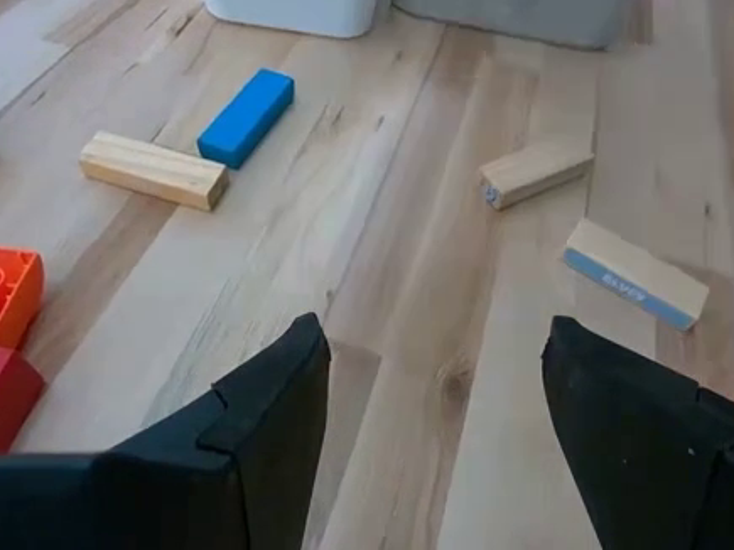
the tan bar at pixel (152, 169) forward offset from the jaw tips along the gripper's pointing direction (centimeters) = 19.2
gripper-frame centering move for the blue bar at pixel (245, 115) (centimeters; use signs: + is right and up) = [-9.3, 2.1]
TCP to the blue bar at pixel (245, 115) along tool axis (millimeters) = 235
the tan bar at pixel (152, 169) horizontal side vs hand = left
